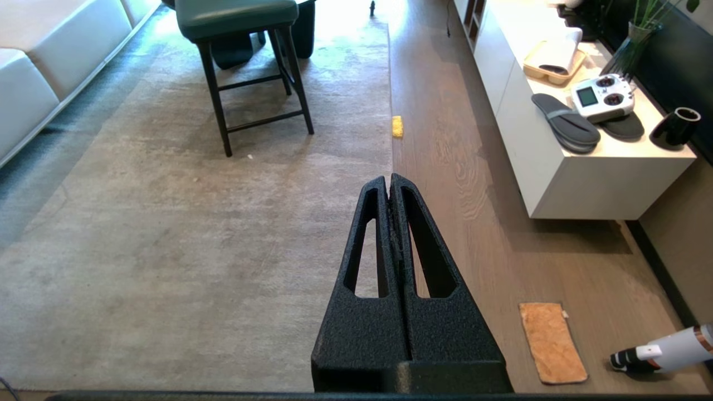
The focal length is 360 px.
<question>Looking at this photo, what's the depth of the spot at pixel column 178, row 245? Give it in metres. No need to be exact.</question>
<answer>Roughly 1.34 m.</answer>
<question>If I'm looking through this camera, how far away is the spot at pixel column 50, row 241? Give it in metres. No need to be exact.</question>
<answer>About 1.36 m.</answer>
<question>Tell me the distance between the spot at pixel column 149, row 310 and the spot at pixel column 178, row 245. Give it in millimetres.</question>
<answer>The distance is about 255 mm.</answer>
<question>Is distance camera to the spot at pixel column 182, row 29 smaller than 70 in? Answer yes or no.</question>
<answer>yes</answer>
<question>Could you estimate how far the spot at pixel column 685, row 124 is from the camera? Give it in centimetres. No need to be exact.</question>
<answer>Depth: 100 cm.</answer>
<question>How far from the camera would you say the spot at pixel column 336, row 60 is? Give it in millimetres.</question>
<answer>It's about 2186 mm away.</answer>
